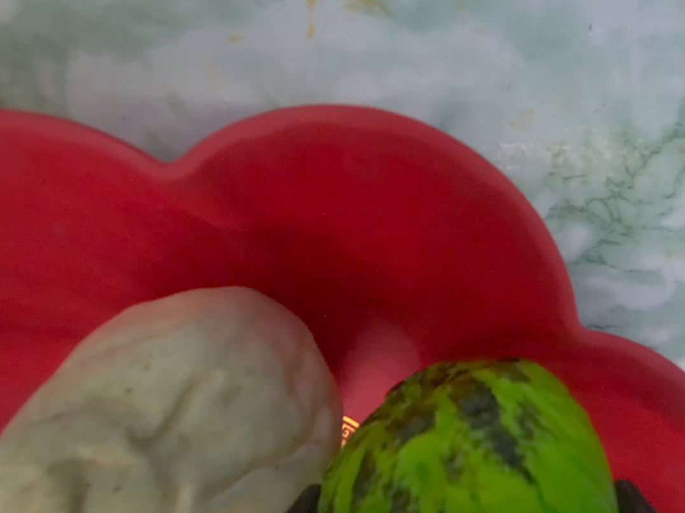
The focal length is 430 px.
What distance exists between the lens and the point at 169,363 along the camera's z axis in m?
0.10

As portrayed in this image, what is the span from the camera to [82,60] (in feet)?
0.47

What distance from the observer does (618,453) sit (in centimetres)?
10.4

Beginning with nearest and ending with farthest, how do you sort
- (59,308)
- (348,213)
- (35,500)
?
1. (35,500)
2. (348,213)
3. (59,308)

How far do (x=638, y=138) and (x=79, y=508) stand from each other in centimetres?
15.3

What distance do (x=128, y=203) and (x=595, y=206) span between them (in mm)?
125

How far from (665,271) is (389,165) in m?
0.10

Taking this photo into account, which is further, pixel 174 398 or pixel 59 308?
pixel 59 308

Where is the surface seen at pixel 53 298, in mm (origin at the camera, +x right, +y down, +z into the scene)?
(-71, 10, 133)

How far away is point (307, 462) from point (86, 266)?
0.07 m

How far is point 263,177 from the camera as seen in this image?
98 millimetres

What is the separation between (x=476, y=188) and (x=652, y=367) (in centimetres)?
5.6

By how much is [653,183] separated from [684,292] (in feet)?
0.12

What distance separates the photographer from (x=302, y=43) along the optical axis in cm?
12.9

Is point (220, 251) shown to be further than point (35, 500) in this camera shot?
Yes

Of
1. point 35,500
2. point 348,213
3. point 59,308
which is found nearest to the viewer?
point 35,500

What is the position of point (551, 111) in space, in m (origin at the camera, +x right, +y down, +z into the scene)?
(0.062, -0.041, 0.118)

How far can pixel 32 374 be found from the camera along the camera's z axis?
0.15 meters

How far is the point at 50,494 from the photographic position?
8.3 cm

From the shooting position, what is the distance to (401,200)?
0.313ft

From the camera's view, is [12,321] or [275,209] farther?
[12,321]

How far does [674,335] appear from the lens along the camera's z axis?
4.95 inches

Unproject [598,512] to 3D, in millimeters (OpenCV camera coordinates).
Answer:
(42, 40, 63)
